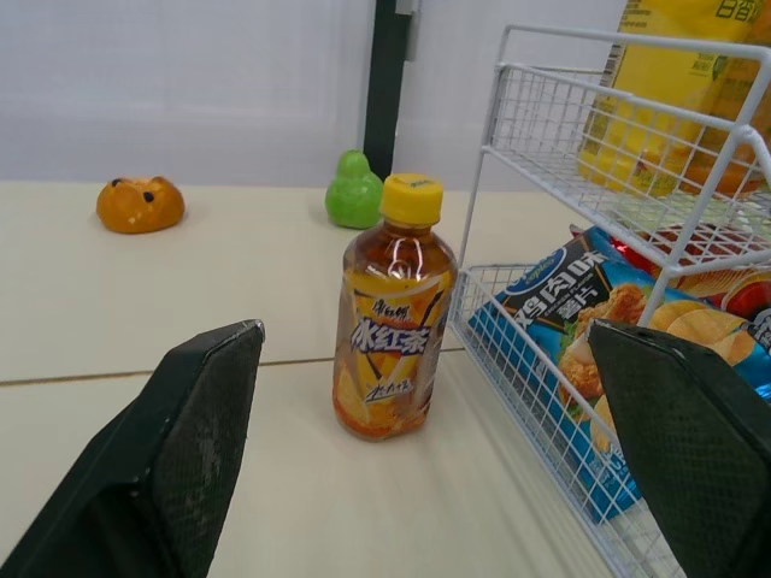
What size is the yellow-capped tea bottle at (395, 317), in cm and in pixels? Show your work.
Physical size ≈ 15.5 cm
Edge pixels: (386, 438), (407, 174)
Size in pixels = √((407 - 386)² + (438 - 174)²) = 265 px
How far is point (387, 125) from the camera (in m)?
0.787
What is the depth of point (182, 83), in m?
0.702
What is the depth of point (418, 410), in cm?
28.7
